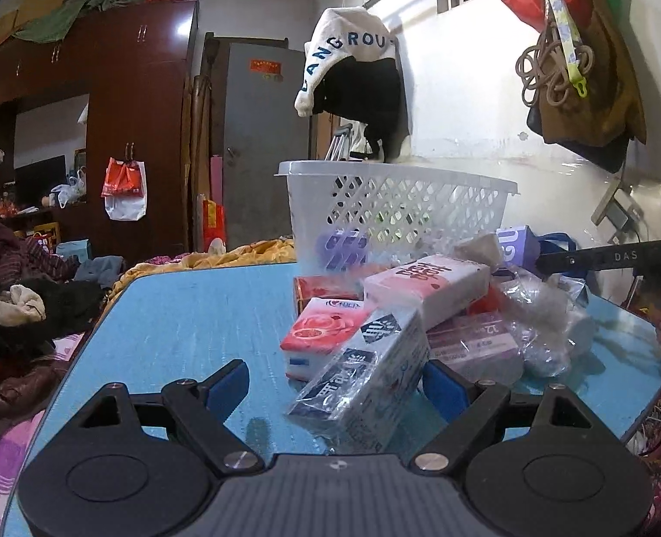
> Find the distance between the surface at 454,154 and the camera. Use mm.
1093 mm
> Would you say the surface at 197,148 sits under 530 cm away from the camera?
Yes
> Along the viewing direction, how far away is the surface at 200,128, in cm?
231.5 cm
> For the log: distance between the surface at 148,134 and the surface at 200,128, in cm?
51.4 cm
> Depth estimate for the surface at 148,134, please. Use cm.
189.7 cm
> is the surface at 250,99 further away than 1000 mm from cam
Yes
